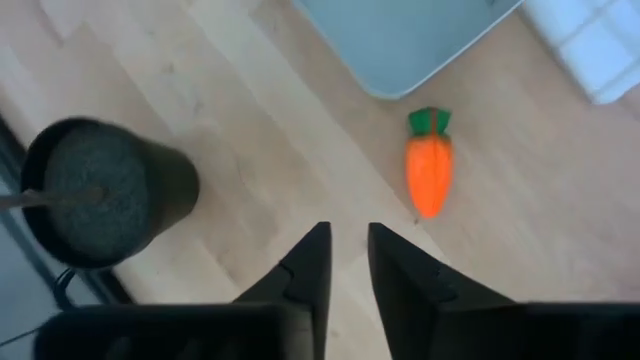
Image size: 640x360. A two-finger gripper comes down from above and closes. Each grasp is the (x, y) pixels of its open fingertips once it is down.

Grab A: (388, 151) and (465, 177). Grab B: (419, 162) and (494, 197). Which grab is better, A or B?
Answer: A

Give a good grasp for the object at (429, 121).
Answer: [[393, 163], [461, 162]]

